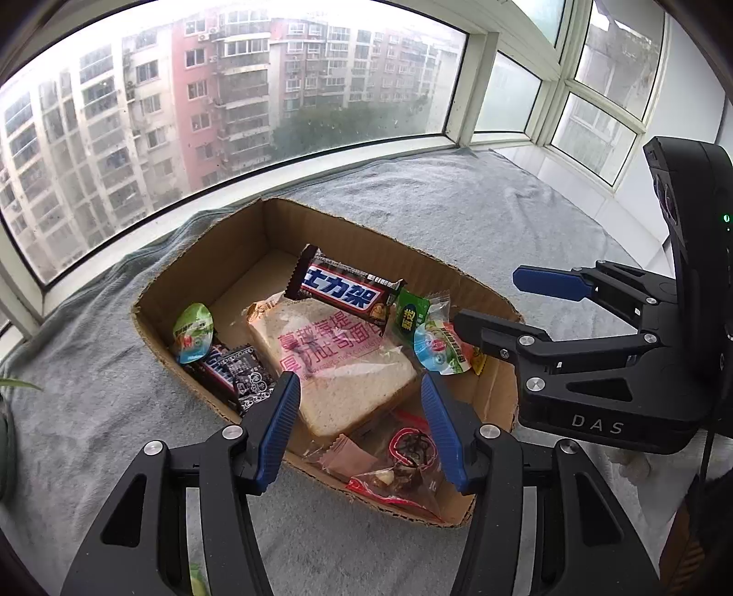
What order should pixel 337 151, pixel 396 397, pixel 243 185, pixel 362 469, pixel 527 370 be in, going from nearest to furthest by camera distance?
pixel 527 370, pixel 362 469, pixel 396 397, pixel 243 185, pixel 337 151

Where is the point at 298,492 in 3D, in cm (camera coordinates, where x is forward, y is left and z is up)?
(15.5, 4.2, -12.6)

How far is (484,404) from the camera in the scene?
188 mm

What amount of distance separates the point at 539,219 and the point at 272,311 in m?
0.482

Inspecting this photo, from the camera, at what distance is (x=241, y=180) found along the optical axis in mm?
344

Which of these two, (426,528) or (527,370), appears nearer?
(527,370)

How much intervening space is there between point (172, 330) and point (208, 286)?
0.168ft

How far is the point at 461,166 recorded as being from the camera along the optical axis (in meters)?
0.513

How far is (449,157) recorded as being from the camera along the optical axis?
1.760 ft

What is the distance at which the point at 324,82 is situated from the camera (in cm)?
32.1

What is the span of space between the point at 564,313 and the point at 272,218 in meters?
0.354

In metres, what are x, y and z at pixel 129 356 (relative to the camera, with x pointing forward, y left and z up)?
(0.192, 0.214, -0.048)

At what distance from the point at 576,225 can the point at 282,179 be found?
57.4 cm

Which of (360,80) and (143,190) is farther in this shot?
(360,80)

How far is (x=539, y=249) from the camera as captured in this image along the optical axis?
0.361m

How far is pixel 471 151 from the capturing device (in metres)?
0.590

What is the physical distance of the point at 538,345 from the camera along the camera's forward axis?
0.322 feet

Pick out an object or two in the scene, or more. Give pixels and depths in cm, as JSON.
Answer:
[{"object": "shallow cardboard box", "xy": [220, 256], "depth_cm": 22.7}, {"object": "bagged bread slice", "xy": [339, 361], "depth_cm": 17.5}, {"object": "brown chocolate bar", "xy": [346, 289], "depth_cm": 17.9}, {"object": "red-printed nut bag", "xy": [403, 477], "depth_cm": 13.1}, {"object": "pink wrapped candy", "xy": [346, 458], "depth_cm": 14.3}]
